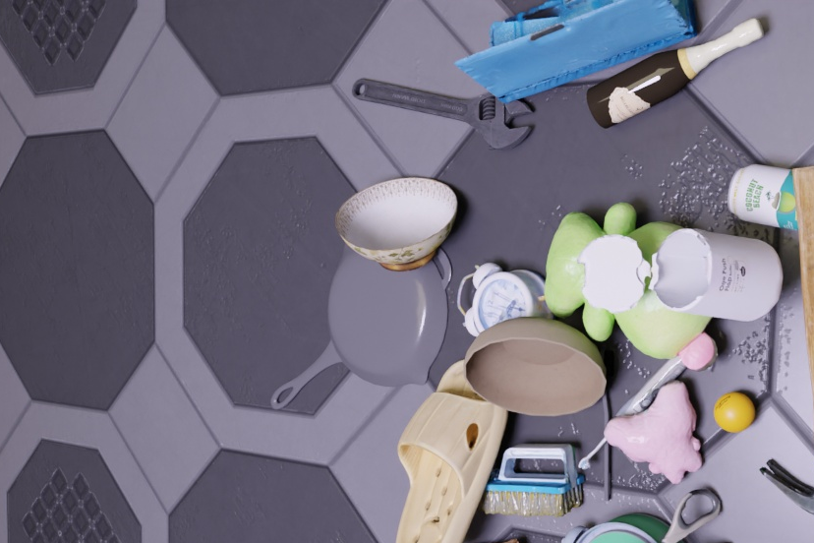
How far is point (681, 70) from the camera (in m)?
0.882
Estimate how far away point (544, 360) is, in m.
0.938
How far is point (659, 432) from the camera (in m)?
0.904
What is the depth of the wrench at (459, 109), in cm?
106.9
